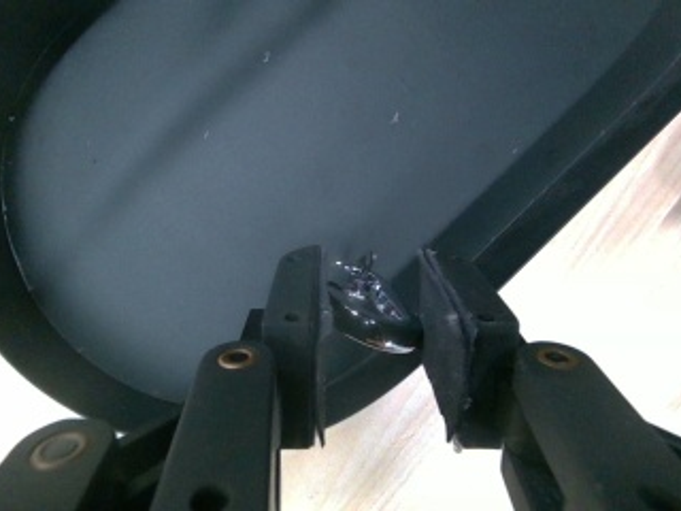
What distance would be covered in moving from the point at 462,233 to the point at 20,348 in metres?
0.146

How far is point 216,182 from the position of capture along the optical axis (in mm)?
156

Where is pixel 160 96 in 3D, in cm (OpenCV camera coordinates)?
(-6.0, -5.3, 15.2)

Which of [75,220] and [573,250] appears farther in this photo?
[573,250]

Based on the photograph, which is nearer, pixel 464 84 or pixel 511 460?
pixel 511 460

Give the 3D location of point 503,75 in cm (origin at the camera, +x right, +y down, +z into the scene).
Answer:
(5.9, -6.5, 16.8)

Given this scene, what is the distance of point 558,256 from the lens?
0.173 m

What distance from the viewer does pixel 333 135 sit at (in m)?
0.161

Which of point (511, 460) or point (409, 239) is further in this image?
point (409, 239)

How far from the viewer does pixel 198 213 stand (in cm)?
15.6

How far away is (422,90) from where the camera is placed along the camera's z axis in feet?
0.538

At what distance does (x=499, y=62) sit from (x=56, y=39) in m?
0.150

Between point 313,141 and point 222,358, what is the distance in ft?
0.343

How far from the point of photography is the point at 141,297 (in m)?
0.154

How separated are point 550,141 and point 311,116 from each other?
0.288 feet

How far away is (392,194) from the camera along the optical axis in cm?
16.4

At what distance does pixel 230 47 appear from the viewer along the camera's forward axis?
6.09 inches

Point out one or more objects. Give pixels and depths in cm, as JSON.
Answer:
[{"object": "black oval tray", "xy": [196, 160], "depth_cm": 15.5}]
